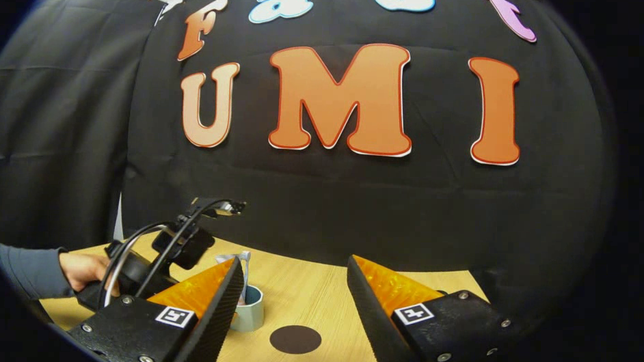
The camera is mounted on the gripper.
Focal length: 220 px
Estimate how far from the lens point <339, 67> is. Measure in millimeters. 472
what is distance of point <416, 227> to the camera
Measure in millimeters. 520
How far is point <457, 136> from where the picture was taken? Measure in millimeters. 429
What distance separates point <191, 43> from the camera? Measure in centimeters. 61.1
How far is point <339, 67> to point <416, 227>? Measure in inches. 19.6
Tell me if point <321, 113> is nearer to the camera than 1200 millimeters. Yes
